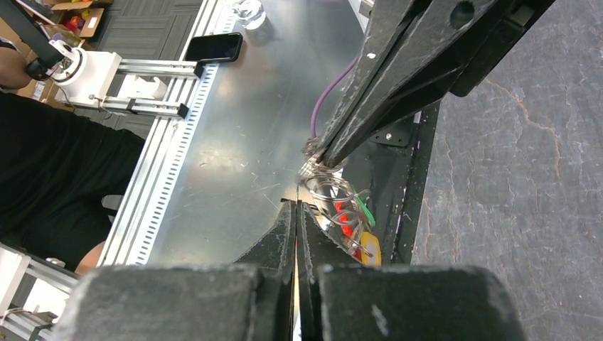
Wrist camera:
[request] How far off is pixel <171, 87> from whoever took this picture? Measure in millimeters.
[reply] roughly 753 mm
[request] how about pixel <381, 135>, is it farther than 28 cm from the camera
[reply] yes
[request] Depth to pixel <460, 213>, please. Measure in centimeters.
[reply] roughly 48.7 cm
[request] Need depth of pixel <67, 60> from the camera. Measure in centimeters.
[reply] roughly 73.4 cm
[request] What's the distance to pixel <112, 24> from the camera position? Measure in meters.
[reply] roughly 2.270 m
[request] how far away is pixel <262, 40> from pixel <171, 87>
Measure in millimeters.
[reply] roughly 251 mm
